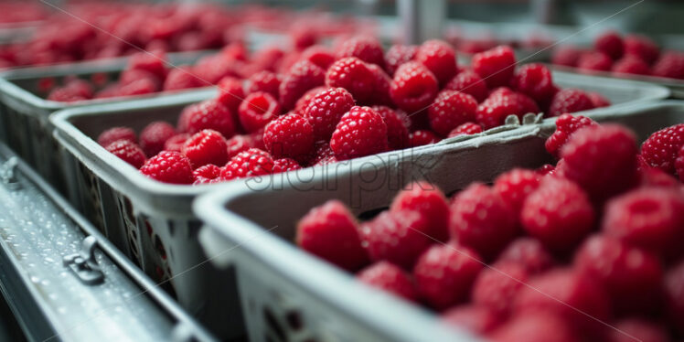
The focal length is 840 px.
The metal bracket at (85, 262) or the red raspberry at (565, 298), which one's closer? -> red raspberry
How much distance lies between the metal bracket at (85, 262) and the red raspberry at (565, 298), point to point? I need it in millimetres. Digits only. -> 168
